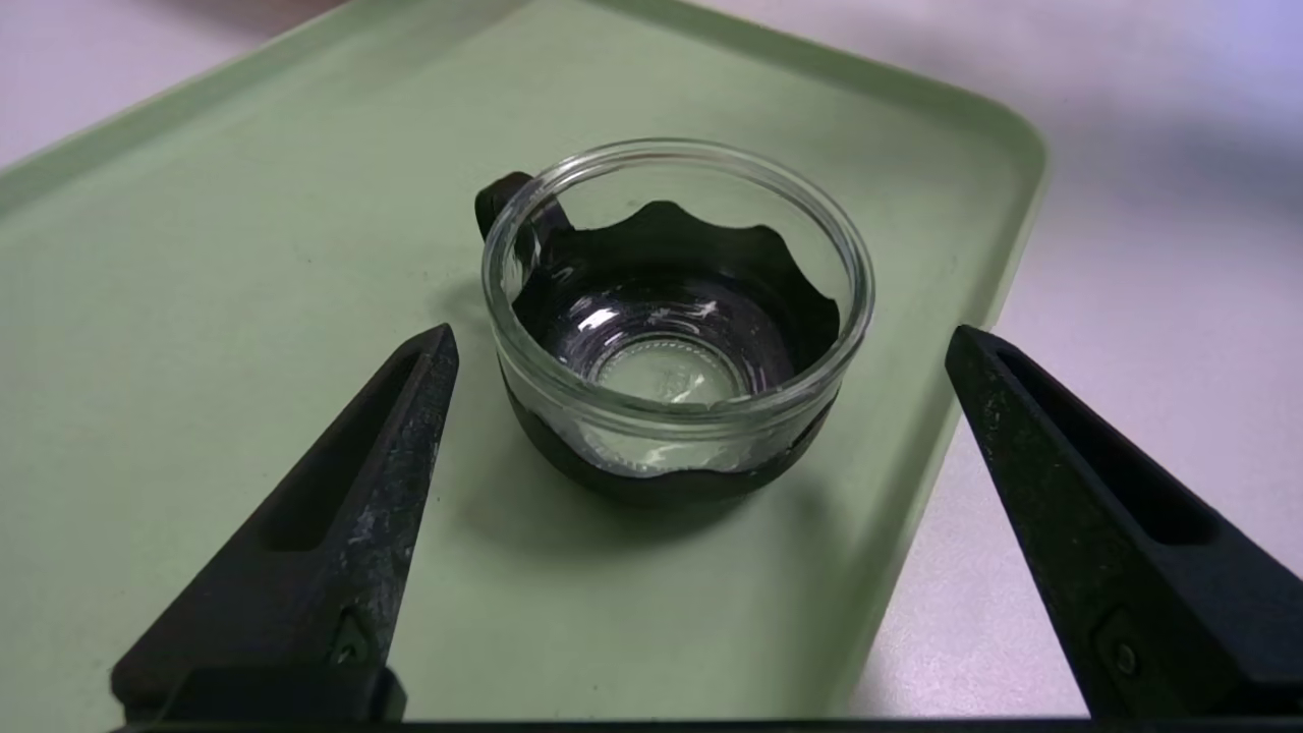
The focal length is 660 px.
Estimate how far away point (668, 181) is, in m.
0.155
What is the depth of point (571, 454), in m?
0.132
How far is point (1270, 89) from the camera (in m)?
0.279
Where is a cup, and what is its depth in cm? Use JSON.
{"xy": [676, 273], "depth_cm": 16.8}
